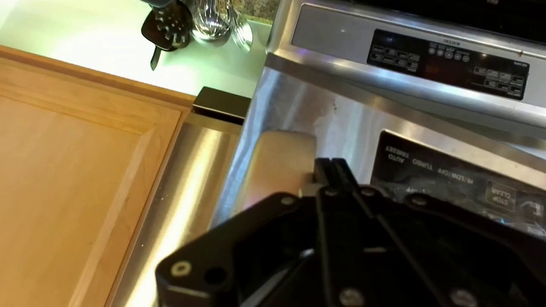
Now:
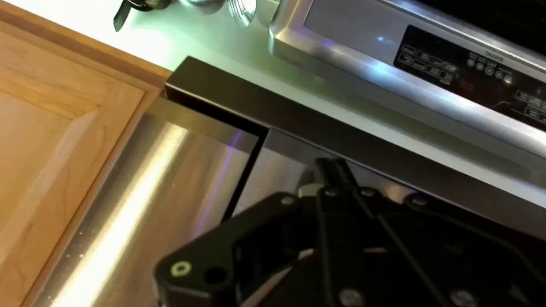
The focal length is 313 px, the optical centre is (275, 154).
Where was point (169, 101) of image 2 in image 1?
[196, 114]
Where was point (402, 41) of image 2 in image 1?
[371, 43]
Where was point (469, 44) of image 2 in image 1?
[428, 36]
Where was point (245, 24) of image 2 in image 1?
[247, 50]
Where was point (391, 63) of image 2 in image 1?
[365, 62]
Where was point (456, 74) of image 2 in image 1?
[421, 62]
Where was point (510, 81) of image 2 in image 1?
[468, 60]
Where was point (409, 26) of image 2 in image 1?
[376, 30]
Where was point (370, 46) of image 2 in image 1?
[345, 51]
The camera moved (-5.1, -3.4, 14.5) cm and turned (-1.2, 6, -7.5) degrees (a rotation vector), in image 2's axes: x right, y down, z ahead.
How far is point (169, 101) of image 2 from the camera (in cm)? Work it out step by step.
Match in image 1: (196, 114)
Lens distortion: small
Without the rotation = (196, 114) rotated by (1.2, -6, 7.5) degrees = (166, 93)
Parallax in y = 93 − 101 = -8 px, too small to triangulate
Depth ≈ 20.4 cm
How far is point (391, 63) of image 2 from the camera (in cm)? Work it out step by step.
Match in image 1: (365, 62)
Lens distortion: small
Without the rotation = (365, 62) rotated by (1.2, -6, 7.5) degrees = (342, 68)
Parallax in x = 342 − 391 = -49 px
Pixels from centre = 342 − 275 = 67 px
Depth = (focal length × move right − pixels from centre × move ahead) / parallax = (313 × (-5.1) − 67 × 14.5) / (-49) = (-1596.3 − 971.5) / (-49) = -2567.8 / (-49) = 52.4 cm
